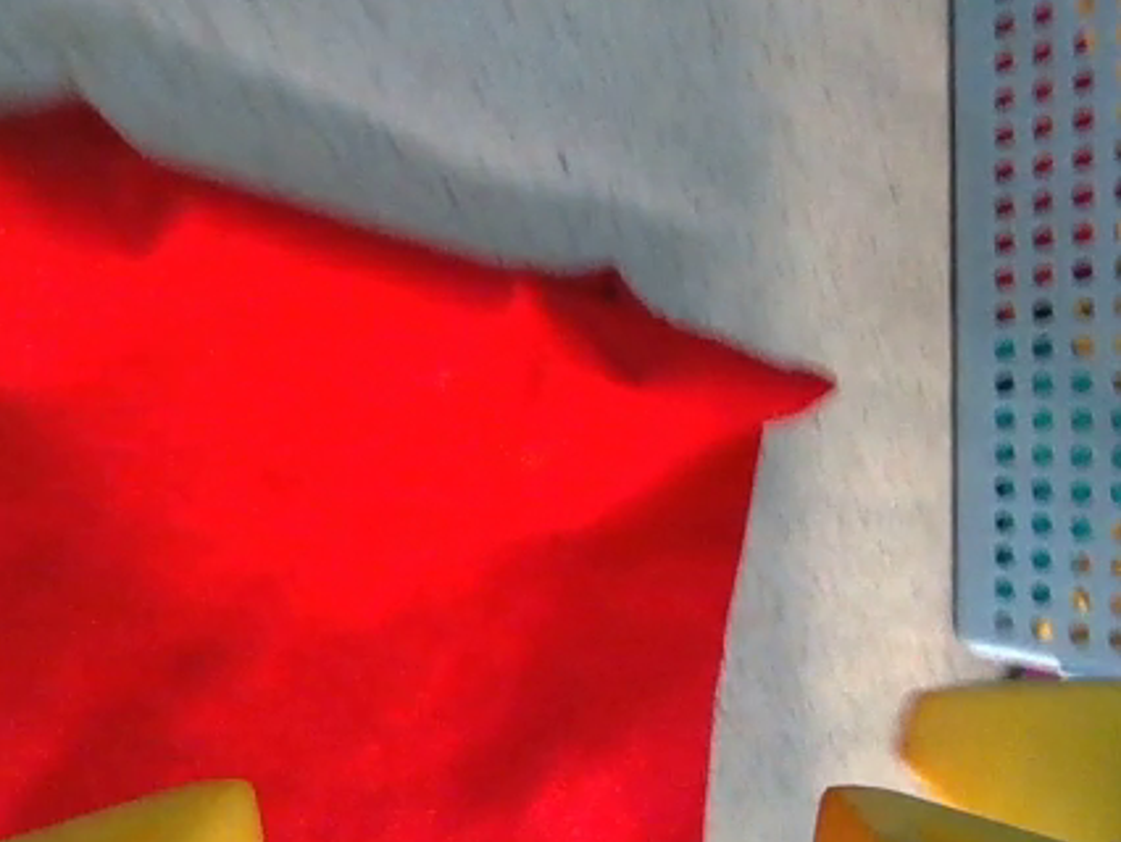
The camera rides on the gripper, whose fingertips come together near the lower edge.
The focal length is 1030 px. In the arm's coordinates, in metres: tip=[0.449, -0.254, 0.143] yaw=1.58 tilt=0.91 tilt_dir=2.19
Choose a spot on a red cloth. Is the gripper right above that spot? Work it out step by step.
Red cloth: at (209, 572)
Where the gripper would land: (89, 676)
Gap right in the image ≈ 0.020 m
Gap up in the image ≈ 0.015 m
Image right, in the arm's axes = (cos(yaw), sin(yaw)) = (cos(1.58), sin(1.58)) = (-0.009, 1.000)
Image up, in the arm's axes = (-sin(yaw), cos(yaw)) = (-1.000, -0.009)
Move = gap right · image right + gap up · image up = 0.020 · (-0.009, 1.000) + 0.015 · (-1.000, -0.009) = (-0.015, 0.020) m
New position = tip + move = (0.449, -0.254) + (-0.015, 0.020) = (0.434, -0.234) m
Length of the move = √((-0.015)² + 0.020²) = 0.025 m
Lined up (within 0.02 m)? 0.025 ≥ 0.02, so no
